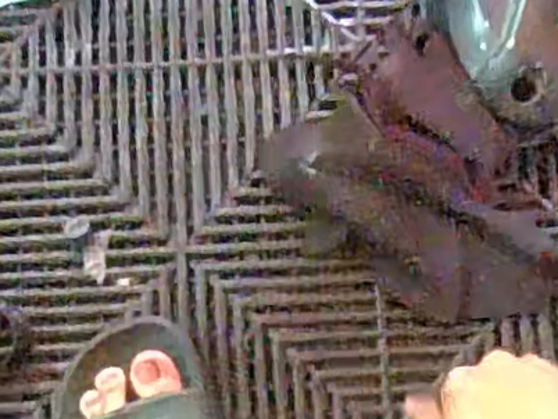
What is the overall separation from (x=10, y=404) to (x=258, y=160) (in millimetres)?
255

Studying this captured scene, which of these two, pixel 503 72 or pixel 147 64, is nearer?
pixel 503 72

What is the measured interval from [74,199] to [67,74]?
0.323ft

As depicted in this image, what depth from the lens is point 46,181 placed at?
0.635m

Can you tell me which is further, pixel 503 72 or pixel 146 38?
pixel 146 38

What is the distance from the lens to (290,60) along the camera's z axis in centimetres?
65.1

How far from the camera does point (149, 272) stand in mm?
624

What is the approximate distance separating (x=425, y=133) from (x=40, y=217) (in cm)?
28.7

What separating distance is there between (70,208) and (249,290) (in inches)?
5.75

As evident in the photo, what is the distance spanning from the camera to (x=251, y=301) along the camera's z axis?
0.623 meters

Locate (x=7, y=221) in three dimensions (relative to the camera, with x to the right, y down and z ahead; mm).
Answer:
(-202, 9, 627)

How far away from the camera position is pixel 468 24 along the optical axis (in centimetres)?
58.8

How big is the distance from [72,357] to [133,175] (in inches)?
5.59

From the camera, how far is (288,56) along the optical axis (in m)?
0.651

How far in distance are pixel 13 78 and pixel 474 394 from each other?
408 millimetres

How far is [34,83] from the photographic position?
650 millimetres

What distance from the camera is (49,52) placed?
65.4 centimetres

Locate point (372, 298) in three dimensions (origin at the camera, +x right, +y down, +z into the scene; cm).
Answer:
(6.7, 6.4, 61.9)

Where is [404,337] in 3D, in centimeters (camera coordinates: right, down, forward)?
(8.9, 9.2, 61.6)

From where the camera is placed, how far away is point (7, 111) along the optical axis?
644 millimetres
